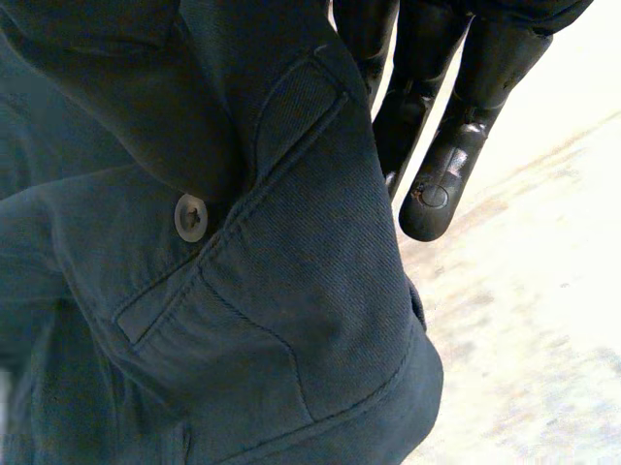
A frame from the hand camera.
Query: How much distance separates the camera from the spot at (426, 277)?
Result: Roughly 63.6 cm.
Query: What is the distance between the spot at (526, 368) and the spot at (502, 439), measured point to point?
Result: roughly 10.6 cm
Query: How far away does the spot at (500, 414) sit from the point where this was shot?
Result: Its depth is about 54.9 cm.
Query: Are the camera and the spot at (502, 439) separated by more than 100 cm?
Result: no
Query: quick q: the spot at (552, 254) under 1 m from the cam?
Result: yes
